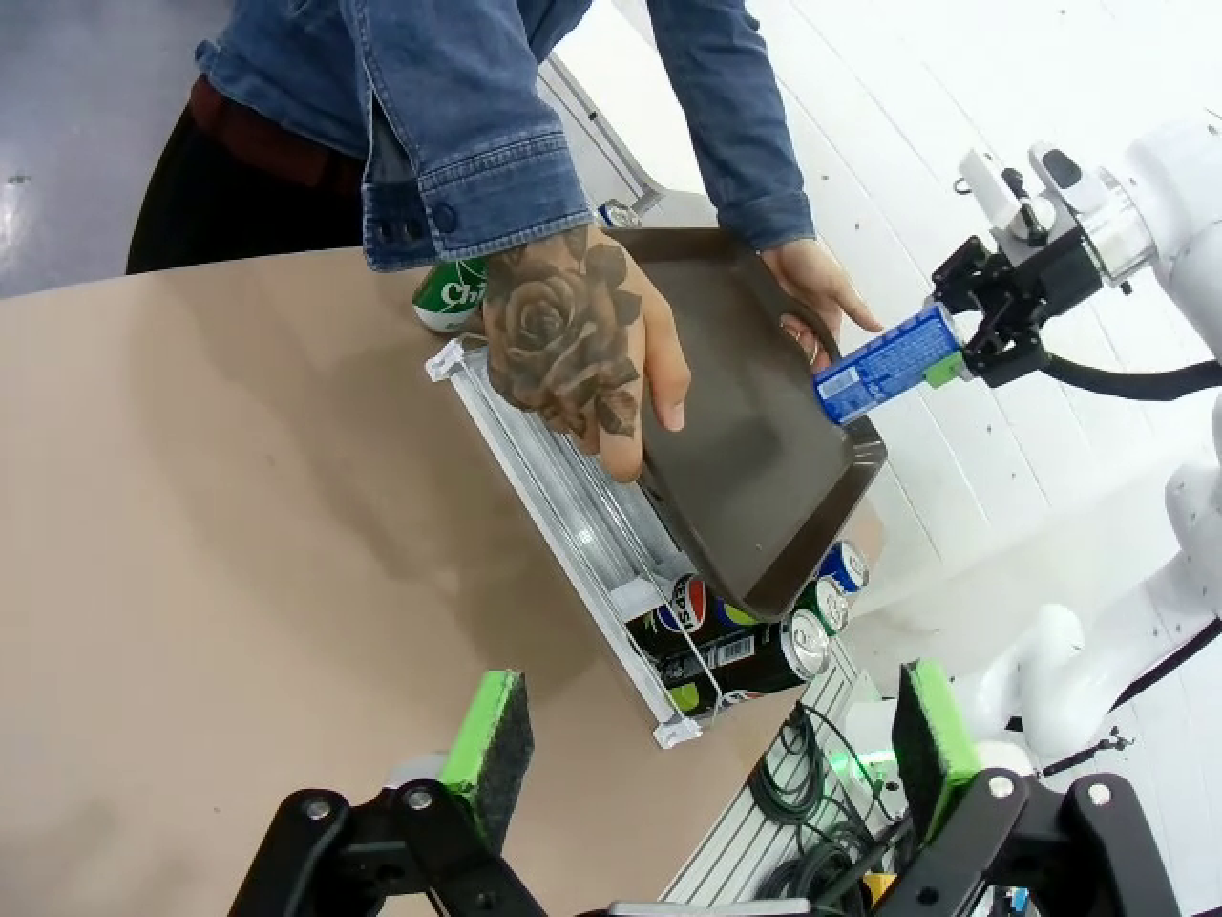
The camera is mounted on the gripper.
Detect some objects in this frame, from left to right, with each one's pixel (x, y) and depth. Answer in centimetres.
1. green soda can: [451, 293]; 54.1 cm
2. white wire rack: [606, 535]; 60.2 cm
3. black soda can: [694, 608]; 51.4 cm
4. white wire rack: [743, 847]; 75.8 cm
5. black soda can: [772, 658]; 48.3 cm

